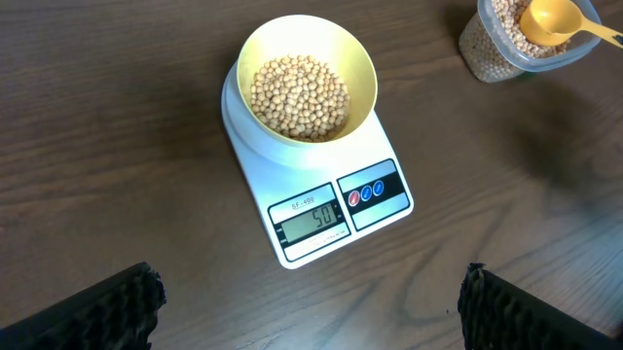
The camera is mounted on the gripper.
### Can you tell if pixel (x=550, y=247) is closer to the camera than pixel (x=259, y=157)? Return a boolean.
False

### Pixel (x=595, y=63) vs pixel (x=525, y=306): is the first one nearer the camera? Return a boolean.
False

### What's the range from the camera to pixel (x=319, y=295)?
Somewhere near 30.2 centimeters.

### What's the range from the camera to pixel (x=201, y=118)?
Somewhere near 31.8 centimeters.

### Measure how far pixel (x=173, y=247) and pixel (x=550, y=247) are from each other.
Somewhere around 42.1 centimeters.

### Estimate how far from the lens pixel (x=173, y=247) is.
Roughly 28.4 centimeters.

